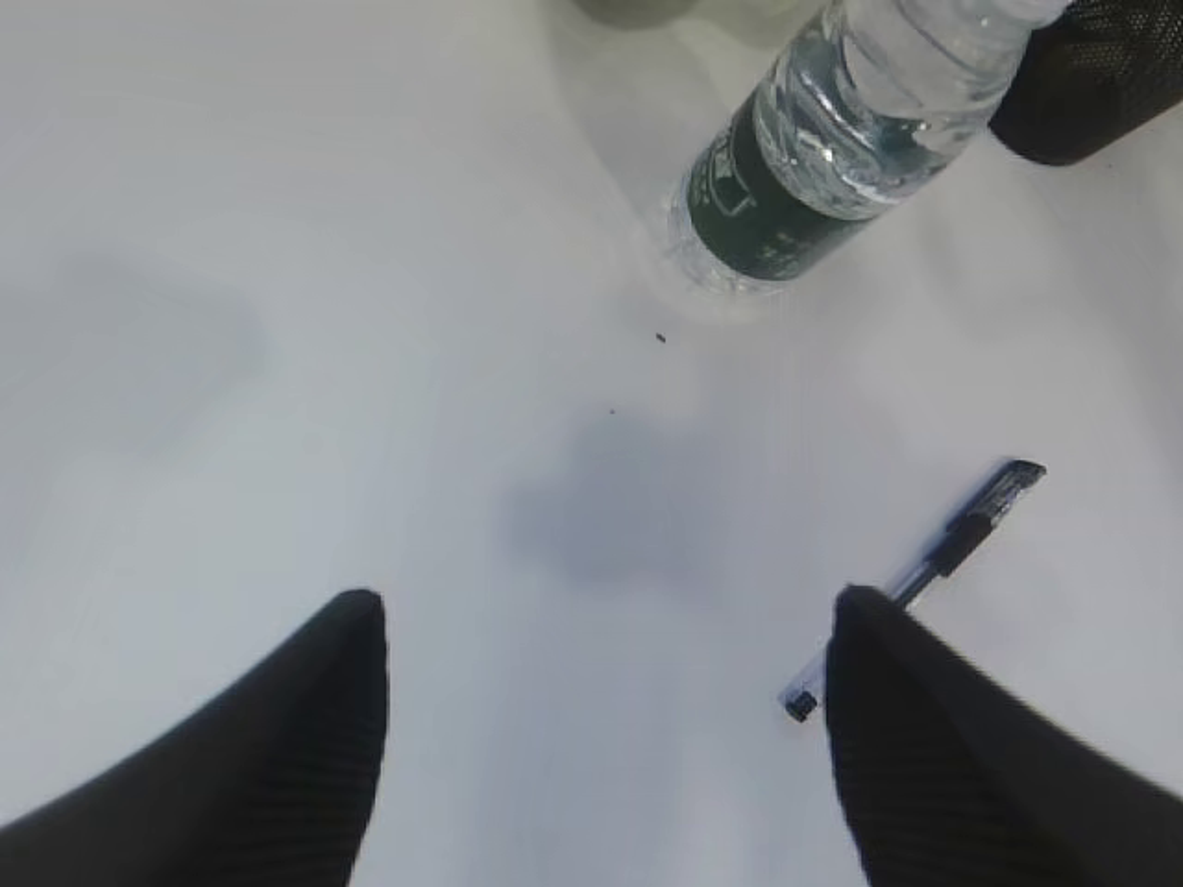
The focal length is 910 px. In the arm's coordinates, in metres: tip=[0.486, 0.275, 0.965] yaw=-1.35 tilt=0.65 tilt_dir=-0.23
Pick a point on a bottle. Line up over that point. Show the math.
Bottle: pixel (841, 141)
Spot straight below the gripper: (414, 621)
Offset right in the image ≈ 0.098 m
Offset up in the image ≈ 0.135 m
Image right, in the arm's axes = (cos(yaw), sin(yaw)) = (cos(-1.35), sin(-1.35)) = (0.219, -0.976)
Image up, in the arm's axes = (-sin(yaw), cos(yaw)) = (0.976, 0.219)
Move = offset right · image right + offset up · image up = 0.098 · (0.219, -0.976) + 0.135 · (0.976, 0.219) = (0.153, -0.066) m
New position = tip + move = (0.486, 0.275) + (0.153, -0.066) = (0.639, 0.209) m
Length of the move = √(0.153² + (-0.066)²) = 0.167 m
Already lined up (within 0.02 m)? 0.167 ≥ 0.02, so no
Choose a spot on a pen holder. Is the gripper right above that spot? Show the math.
Pen holder: pixel (1098, 74)
Spot straight below the gripper: (414, 621)
Offset right in the image ≈ 0.254 m
Offset up in the image ≈ 0.218 m
Image right, in the arm's axes = (cos(yaw), sin(yaw)) = (cos(-1.35), sin(-1.35)) = (0.219, -0.976)
Image up, in the arm's axes = (-sin(yaw), cos(yaw)) = (0.976, 0.219)
Move = offset right · image right + offset up · image up = 0.254 · (0.219, -0.976) + 0.218 · (0.976, 0.219) = (0.268, -0.200) m
New position = tip + move = (0.486, 0.275) + (0.268, -0.200) = (0.754, 0.075) m
Length of the move = √(0.268² + (-0.200)²) = 0.334 m
Lined up (within 0.02 m)? 0.334 ≥ 0.02, so no
